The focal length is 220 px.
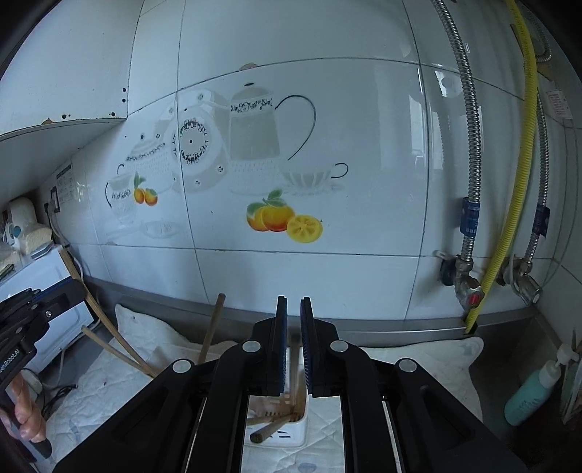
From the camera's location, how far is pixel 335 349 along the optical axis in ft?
0.256

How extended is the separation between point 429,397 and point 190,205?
34.1 cm

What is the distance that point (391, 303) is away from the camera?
0.981ft

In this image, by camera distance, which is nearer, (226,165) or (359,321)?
(226,165)

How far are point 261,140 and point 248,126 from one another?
2.6 centimetres

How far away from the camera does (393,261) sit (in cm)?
27.4

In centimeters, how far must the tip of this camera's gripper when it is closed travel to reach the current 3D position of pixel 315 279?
18.4

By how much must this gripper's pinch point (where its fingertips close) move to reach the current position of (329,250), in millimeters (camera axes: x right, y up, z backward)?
(50, 33, -159)

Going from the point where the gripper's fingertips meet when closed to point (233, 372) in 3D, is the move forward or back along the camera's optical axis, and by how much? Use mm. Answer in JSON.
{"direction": "back", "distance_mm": 64}

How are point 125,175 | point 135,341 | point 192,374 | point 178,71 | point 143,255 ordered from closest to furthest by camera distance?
point 192,374 < point 178,71 < point 125,175 < point 143,255 < point 135,341

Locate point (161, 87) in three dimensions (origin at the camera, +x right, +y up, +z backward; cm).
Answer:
(-20.1, 25.0, -23.8)

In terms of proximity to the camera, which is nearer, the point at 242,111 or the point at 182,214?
the point at 242,111

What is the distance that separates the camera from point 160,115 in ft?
0.847

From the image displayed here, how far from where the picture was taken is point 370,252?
0.908 ft

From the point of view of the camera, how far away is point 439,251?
252 millimetres

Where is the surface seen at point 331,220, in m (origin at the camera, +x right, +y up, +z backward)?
(0.051, 0.033, -0.273)

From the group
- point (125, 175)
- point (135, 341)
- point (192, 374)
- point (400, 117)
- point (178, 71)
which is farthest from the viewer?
point (135, 341)

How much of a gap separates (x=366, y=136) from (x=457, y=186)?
0.131 metres

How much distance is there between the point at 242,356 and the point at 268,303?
0.915 feet

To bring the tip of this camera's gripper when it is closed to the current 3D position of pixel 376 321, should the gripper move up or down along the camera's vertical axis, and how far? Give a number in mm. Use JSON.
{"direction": "down", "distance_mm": 76}

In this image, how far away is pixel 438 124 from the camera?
193 mm

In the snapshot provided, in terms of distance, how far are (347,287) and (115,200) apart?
45.7cm

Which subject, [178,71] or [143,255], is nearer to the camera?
[178,71]

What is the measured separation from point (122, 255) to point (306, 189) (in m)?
0.419

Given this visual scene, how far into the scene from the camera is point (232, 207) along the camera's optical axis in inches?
11.57

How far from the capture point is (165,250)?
35.3 centimetres

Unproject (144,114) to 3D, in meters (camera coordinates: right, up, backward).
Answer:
(-0.238, 0.218, -0.261)
